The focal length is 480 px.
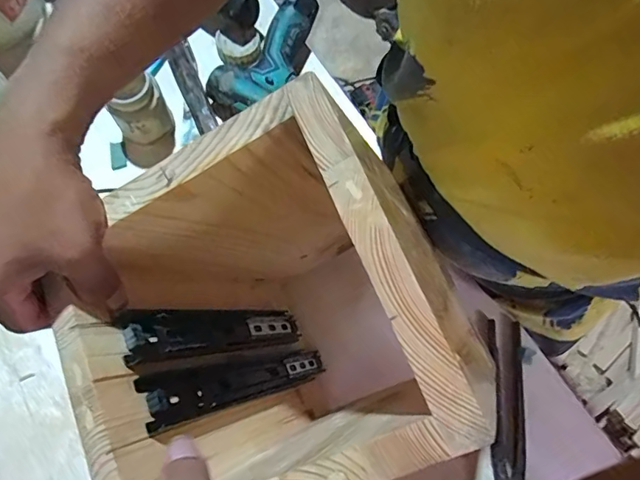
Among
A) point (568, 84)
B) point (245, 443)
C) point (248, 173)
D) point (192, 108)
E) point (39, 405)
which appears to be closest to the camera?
point (568, 84)

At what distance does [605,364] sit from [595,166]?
1.148 meters

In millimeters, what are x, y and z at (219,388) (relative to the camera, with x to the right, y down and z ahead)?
(-76, 111, 359)

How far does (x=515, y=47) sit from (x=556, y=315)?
0.346m

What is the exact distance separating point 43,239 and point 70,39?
0.353ft

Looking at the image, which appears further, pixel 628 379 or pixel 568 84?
pixel 628 379

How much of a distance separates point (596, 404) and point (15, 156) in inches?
51.14

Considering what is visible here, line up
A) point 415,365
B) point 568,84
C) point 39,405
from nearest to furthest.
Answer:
point 415,365 < point 568,84 < point 39,405

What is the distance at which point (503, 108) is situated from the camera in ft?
0.894

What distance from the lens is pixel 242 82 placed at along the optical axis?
607 millimetres

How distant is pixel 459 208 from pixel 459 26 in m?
0.159

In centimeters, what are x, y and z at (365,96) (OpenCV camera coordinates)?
(13.9, -44.0, 147.1)

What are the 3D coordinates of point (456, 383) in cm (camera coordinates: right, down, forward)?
(5.6, 5.9, 19.8)

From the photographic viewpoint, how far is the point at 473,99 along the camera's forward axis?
0.941 feet

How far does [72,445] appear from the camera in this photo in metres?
0.508

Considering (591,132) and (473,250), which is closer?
(591,132)

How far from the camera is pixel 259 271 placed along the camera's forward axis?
0.486 metres

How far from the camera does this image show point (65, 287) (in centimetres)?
27.1

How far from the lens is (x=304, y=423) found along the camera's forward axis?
0.453 meters

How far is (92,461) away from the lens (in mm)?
255

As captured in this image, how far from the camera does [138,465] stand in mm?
263

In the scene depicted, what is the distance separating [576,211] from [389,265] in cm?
13.6

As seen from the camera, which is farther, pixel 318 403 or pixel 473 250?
pixel 318 403
